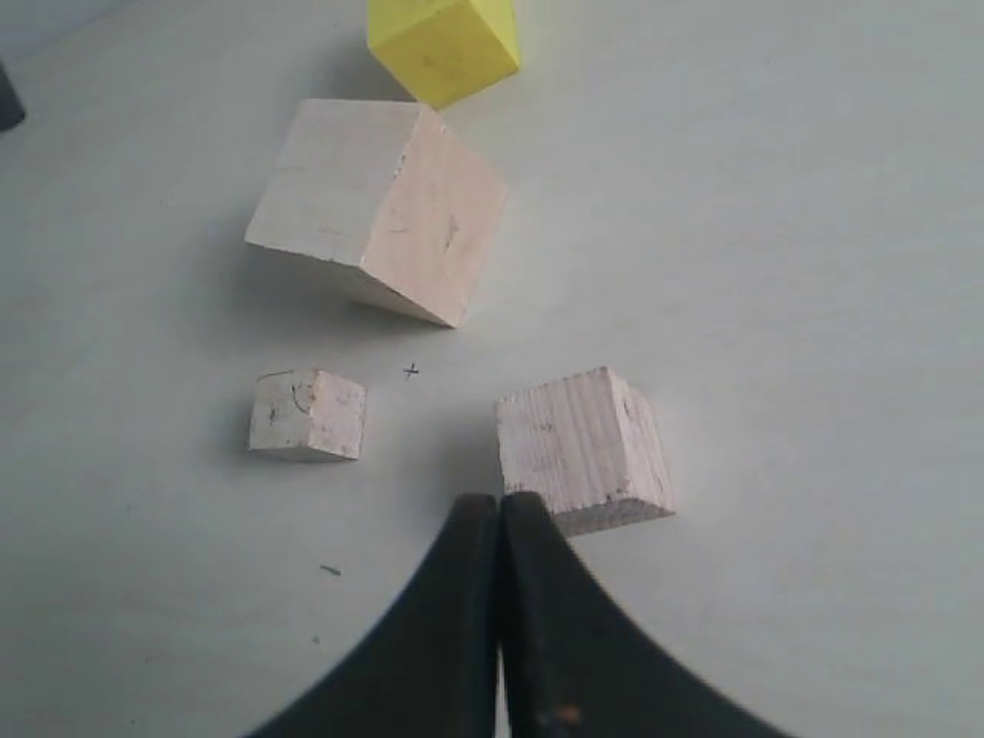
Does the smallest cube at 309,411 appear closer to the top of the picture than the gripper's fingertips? Yes
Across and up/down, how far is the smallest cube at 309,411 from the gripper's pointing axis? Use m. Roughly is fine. Left: 0.09 m, down: 0.09 m
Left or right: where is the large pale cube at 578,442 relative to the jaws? Right
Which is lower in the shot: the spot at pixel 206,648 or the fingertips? The spot at pixel 206,648
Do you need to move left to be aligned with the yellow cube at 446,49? Yes
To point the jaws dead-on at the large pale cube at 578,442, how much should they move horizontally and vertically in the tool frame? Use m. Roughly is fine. Right: 0.03 m, down: 0.06 m
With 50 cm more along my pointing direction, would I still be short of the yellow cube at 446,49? No
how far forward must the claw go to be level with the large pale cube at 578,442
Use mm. 148 mm
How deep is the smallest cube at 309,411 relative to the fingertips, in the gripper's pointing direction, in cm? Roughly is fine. 23 cm
